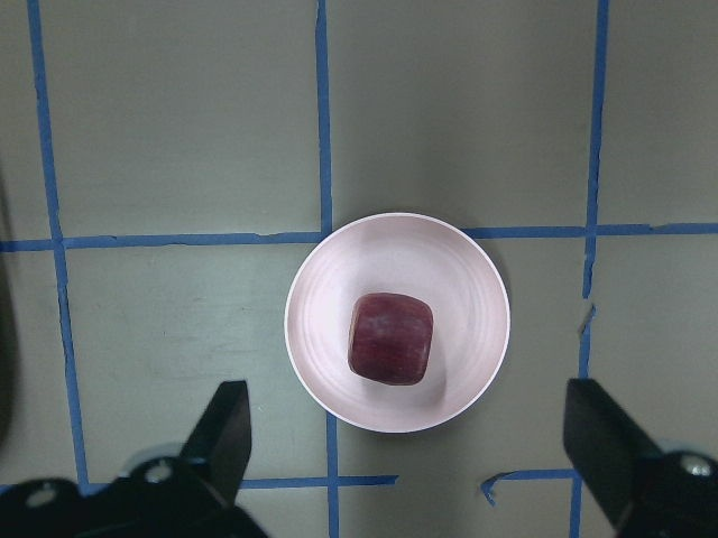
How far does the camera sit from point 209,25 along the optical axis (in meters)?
0.435

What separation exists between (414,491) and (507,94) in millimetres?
377

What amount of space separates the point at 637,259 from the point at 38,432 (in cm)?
57.5

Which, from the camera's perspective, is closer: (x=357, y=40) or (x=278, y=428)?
(x=357, y=40)

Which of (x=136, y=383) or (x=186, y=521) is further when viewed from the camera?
(x=136, y=383)

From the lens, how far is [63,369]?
47.8 cm

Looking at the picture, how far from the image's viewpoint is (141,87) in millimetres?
441

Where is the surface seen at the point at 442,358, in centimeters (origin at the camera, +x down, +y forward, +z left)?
(8.4, 48.1, -6.8)

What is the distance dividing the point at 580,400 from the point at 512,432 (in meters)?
0.395

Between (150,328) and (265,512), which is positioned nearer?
(150,328)

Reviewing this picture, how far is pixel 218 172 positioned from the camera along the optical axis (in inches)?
17.88

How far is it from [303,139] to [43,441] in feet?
1.216

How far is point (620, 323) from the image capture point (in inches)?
19.10

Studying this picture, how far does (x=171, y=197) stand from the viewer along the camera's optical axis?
45.6 cm

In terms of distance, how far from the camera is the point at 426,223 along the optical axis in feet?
1.450

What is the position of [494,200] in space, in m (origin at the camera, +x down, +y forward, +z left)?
(-0.059, 0.464, -0.111)

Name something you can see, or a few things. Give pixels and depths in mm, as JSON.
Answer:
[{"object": "apple", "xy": [390, 337], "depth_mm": 401}]

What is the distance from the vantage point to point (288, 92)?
0.445m
